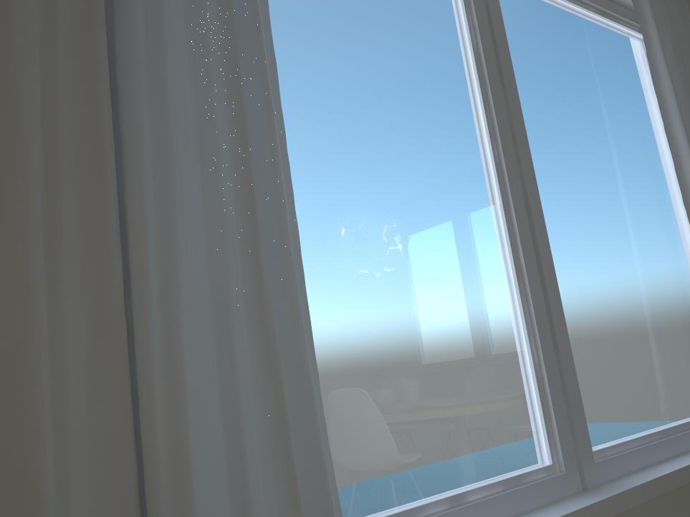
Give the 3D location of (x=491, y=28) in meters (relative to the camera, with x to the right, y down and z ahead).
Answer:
(0.52, -0.82, 2.20)

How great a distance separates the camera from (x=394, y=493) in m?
1.54

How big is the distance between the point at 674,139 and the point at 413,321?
168cm

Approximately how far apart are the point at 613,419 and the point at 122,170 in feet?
5.83

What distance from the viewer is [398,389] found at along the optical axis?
1.61m

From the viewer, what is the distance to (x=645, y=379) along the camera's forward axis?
231 centimetres

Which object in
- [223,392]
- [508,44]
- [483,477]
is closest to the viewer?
[223,392]

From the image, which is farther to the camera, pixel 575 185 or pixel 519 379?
pixel 575 185

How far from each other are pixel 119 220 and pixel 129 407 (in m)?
0.33

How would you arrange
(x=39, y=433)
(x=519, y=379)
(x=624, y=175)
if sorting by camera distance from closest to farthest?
(x=39, y=433) < (x=519, y=379) < (x=624, y=175)

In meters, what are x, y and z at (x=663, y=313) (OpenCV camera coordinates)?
(1.25, 0.22, 2.50)

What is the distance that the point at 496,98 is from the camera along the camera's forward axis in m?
2.10

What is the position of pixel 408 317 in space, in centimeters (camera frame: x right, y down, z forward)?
(17, 16, 169)

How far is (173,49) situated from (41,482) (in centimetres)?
79

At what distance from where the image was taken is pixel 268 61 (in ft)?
4.78

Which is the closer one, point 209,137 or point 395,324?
point 209,137

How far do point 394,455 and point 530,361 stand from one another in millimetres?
601

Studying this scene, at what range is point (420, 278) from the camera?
1746 millimetres

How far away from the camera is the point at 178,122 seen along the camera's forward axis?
119cm

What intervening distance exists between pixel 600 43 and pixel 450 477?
2.05 m

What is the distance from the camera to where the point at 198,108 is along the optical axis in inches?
48.7

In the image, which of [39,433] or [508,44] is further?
[508,44]

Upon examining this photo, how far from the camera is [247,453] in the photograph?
1099 mm
